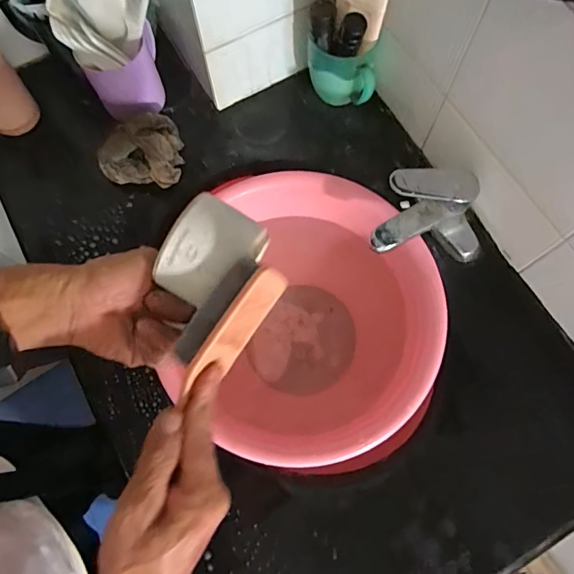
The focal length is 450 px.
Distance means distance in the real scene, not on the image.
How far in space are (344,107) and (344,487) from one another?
476 millimetres

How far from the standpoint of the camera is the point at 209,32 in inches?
20.08

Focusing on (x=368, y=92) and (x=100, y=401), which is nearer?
(x=100, y=401)

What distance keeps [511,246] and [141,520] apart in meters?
0.489

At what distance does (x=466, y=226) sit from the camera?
1.770 ft

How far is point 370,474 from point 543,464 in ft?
0.595

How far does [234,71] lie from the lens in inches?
22.76

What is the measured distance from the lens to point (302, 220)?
68.1cm

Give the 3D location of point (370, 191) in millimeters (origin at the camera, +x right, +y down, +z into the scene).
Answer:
(105, -120, 568)

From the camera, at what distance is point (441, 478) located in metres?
0.480

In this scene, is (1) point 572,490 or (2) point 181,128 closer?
(1) point 572,490

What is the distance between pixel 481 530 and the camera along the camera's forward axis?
46.0 centimetres

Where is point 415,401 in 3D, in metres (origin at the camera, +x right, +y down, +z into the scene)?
(0.139, 0.124, 0.488)

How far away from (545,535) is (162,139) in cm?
60.2

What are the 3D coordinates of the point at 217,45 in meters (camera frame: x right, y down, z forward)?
(-0.081, -0.284, 0.532)

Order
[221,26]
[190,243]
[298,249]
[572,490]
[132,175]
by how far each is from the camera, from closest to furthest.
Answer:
[190,243] → [572,490] → [221,26] → [132,175] → [298,249]

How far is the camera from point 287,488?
1.567 feet

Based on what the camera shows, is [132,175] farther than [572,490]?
Yes

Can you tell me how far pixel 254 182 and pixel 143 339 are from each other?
292 mm

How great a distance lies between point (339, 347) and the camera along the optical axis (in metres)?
0.604

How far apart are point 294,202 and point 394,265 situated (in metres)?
0.154

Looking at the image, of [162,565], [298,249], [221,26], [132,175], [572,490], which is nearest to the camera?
[162,565]

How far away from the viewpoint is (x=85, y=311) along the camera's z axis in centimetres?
34.6
